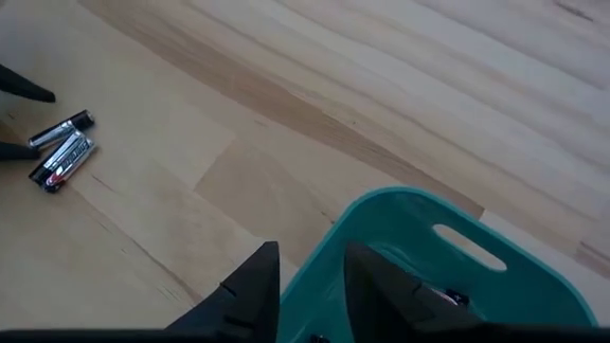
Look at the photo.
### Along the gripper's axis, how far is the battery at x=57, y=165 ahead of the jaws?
4.8 in.

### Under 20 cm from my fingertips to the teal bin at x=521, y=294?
Yes.

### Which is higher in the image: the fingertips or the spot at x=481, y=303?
The fingertips.

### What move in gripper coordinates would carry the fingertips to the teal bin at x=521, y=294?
Right 3.8 in, then down 1.5 in, then forward 1.1 in.

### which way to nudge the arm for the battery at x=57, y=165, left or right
Left.

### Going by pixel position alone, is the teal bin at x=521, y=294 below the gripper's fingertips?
Yes.

